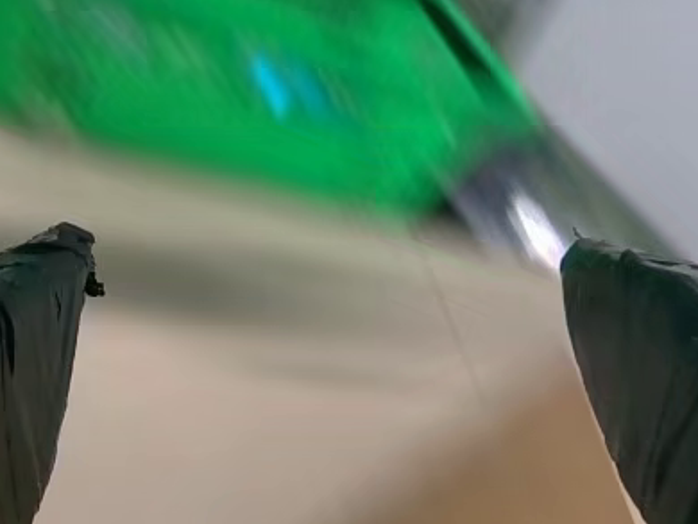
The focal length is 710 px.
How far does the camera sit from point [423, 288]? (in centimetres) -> 46.6 centimetres
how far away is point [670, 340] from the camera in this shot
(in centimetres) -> 8.1 centimetres
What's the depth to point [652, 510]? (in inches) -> 3.4 inches
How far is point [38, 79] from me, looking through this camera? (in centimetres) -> 41.2 centimetres
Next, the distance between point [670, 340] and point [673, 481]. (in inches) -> 0.6 inches
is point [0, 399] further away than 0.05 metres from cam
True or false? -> true
